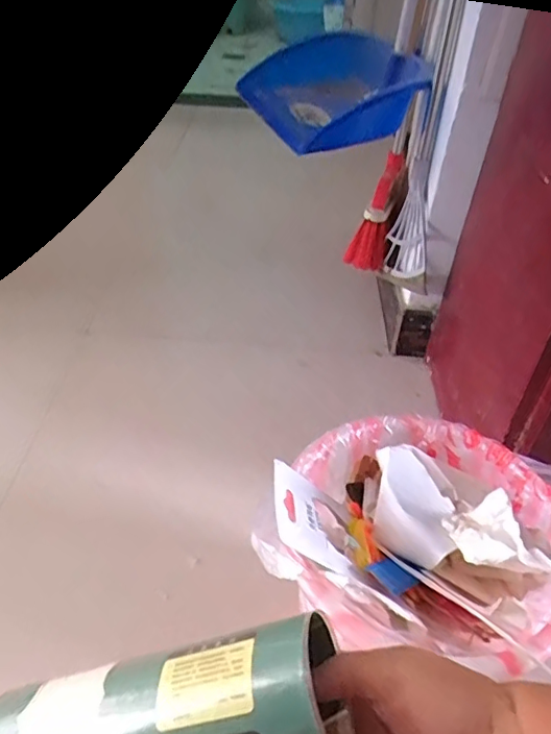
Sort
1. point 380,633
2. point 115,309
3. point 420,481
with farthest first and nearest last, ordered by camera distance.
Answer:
point 115,309 → point 420,481 → point 380,633

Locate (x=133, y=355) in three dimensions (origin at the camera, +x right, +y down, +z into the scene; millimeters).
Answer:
(-241, -20, 984)

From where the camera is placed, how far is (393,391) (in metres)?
1.01

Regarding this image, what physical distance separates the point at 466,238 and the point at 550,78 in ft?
0.86

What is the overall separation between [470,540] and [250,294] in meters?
0.72

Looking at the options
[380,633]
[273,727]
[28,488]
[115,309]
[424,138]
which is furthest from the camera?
[115,309]

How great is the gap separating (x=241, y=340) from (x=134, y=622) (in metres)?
0.51

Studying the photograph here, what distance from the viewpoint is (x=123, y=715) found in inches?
11.87

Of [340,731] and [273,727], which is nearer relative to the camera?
[273,727]

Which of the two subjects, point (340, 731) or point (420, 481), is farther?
point (420, 481)

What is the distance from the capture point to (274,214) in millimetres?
2083

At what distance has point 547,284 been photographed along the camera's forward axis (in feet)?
1.88

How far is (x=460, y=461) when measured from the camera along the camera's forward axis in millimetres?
569

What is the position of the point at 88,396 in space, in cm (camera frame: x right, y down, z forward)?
(-29.2, 4.6, 90.4)

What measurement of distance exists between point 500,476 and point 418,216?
52.3 cm

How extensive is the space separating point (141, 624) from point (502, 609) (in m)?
0.40

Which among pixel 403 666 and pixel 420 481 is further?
pixel 420 481

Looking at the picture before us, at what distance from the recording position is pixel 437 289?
956 mm

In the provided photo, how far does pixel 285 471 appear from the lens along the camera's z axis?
0.49 metres

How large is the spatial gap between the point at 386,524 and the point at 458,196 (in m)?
0.60

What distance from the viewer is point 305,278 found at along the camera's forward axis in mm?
1107

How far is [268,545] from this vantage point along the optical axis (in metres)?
0.47

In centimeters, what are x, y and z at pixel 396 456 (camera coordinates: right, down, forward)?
(10.9, 8.0, 52.4)
